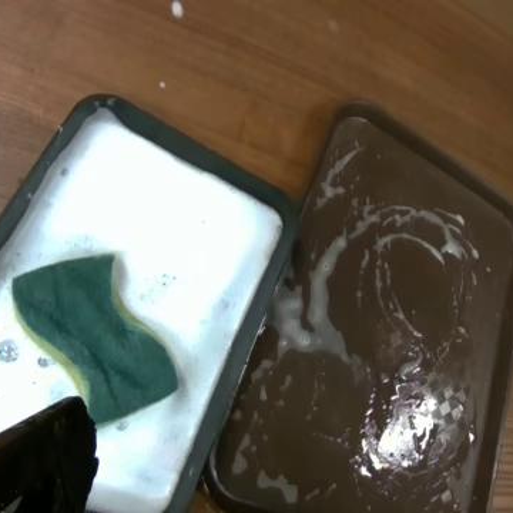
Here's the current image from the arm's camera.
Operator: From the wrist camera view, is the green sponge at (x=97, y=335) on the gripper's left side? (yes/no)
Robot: yes
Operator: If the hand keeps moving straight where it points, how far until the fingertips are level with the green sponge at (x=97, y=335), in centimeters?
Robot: 17.8
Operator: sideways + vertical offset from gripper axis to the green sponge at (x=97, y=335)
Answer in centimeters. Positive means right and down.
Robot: -15.0, 10.7
